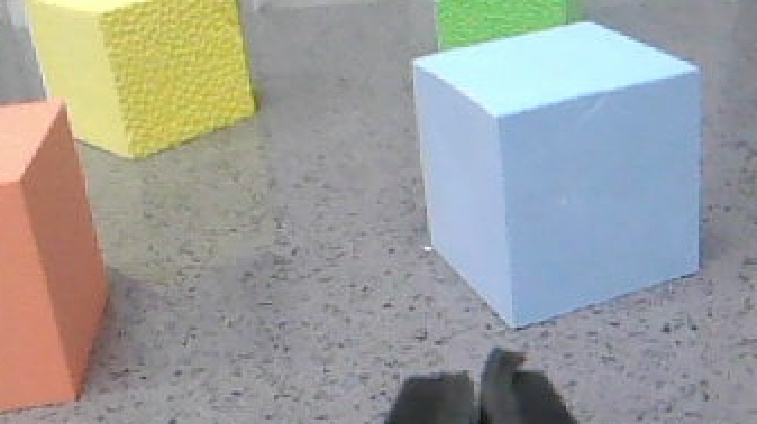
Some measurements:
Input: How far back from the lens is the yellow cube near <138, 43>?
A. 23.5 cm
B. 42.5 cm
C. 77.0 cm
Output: B
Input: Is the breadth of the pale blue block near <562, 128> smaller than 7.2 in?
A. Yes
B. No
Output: A
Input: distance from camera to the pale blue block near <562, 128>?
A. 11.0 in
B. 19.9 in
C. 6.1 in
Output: A
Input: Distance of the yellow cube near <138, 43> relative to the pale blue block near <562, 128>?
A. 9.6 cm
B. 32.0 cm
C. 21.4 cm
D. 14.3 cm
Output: C
